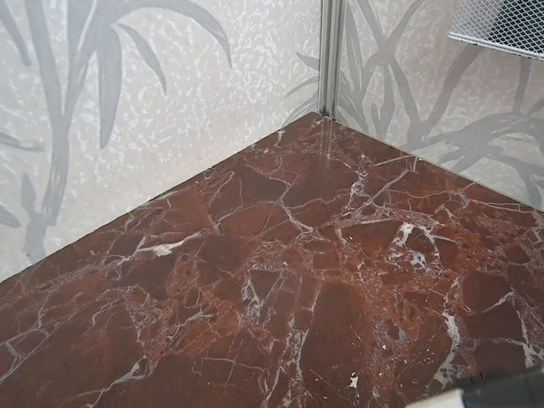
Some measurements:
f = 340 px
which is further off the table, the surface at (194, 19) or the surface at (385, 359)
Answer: surface at (194, 19)
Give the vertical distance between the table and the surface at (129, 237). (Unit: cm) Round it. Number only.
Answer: 0
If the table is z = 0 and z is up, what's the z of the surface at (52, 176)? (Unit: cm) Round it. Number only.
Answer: 8
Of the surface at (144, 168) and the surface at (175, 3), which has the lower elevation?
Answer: surface at (144, 168)
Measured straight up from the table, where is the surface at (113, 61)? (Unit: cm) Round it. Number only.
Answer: 18
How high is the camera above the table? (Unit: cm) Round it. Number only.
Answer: 34
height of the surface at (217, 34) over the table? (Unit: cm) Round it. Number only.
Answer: 18
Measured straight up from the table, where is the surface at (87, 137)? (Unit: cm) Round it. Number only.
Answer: 11
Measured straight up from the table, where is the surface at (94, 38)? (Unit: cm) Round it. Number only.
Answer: 21
